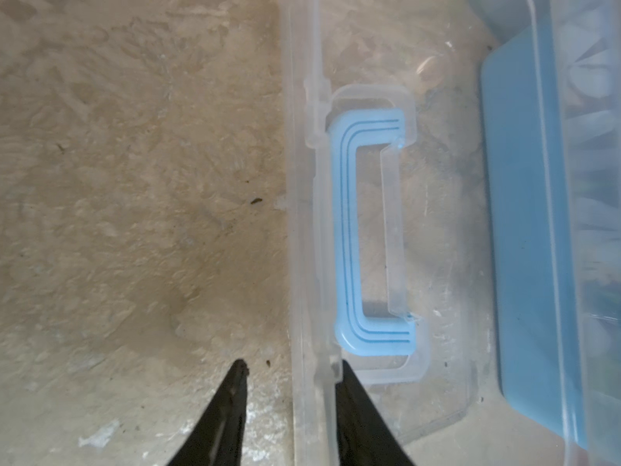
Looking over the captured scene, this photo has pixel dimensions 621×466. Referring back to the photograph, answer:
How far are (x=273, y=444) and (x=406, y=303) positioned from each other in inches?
4.10

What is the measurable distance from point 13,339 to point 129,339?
36mm

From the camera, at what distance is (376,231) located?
162 millimetres

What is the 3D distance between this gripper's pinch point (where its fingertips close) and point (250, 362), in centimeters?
3.7

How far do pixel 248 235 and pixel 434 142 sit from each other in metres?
0.146

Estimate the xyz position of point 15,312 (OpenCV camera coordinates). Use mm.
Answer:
(-107, 27, 87)

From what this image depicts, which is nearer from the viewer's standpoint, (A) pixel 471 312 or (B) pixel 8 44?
(B) pixel 8 44

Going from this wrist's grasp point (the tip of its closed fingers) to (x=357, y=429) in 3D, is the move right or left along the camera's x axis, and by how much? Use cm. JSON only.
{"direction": "right", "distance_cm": 1.9}

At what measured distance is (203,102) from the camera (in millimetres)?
120

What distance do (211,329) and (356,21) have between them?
18.7 centimetres

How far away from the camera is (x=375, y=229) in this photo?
162mm

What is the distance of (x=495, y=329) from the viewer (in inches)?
8.18

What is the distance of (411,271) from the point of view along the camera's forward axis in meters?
0.173

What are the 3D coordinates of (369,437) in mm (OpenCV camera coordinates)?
(14, 46, 64)

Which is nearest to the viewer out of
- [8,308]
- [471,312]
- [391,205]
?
[8,308]

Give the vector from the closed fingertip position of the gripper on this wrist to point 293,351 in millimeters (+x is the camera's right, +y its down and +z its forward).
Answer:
(-2, 8, 38)

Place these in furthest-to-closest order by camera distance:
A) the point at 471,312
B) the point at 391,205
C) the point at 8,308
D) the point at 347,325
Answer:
the point at 471,312
the point at 391,205
the point at 347,325
the point at 8,308

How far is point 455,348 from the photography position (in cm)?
18.7

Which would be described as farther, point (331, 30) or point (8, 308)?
point (331, 30)

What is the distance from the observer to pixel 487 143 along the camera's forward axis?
0.207 metres

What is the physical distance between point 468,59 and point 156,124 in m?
0.233

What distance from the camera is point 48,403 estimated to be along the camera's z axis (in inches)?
3.53

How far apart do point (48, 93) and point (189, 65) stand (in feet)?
0.185

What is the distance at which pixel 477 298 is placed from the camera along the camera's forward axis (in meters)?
0.200

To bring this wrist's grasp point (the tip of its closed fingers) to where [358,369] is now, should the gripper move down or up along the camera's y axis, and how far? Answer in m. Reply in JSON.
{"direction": "down", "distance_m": 0.023}

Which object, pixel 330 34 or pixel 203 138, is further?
pixel 330 34

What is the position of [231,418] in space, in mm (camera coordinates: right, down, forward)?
(-22, 48, 71)
